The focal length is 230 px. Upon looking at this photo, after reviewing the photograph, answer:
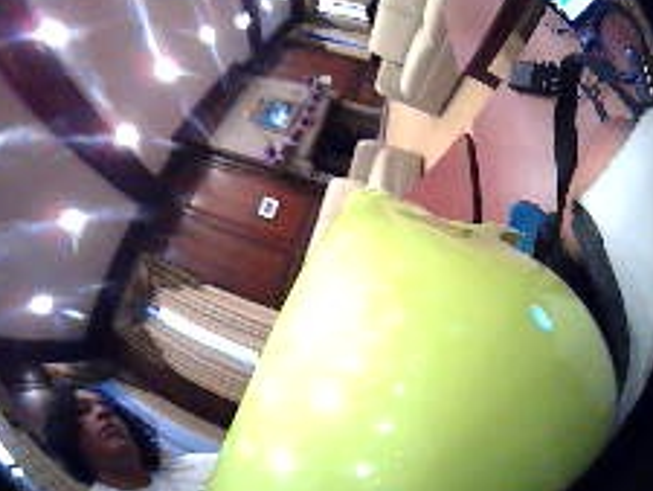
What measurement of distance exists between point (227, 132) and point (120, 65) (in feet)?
7.76

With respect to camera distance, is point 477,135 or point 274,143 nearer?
point 477,135

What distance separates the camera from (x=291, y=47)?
4.28 meters

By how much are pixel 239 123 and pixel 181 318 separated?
151.50 inches

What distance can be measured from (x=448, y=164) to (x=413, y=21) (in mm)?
1645

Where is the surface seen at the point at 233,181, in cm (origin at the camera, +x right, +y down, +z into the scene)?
(-174.4, -116.9, 388.9)

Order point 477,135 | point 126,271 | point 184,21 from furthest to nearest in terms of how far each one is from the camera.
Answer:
point 126,271 → point 184,21 → point 477,135

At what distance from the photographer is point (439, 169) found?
776 millimetres

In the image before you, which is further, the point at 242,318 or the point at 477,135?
the point at 242,318

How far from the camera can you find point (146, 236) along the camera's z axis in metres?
3.65

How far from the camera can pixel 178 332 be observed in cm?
331.9

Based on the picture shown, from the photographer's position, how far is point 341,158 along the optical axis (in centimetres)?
377.8

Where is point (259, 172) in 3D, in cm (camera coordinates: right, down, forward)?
(-124.0, -133.7, 392.3)

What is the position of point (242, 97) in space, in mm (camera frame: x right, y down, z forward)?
(-1789, -3146, 3930)

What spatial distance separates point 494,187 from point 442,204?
24.8 cm

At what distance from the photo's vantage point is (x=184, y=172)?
388.5 cm

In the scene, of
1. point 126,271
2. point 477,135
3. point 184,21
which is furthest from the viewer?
point 126,271

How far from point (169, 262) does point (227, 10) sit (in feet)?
17.58

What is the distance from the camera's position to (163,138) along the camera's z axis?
3.31 meters

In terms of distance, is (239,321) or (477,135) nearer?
(477,135)

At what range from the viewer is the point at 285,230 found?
3752mm

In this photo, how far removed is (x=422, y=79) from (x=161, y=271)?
470.6 centimetres

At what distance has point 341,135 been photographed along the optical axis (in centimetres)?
384.8
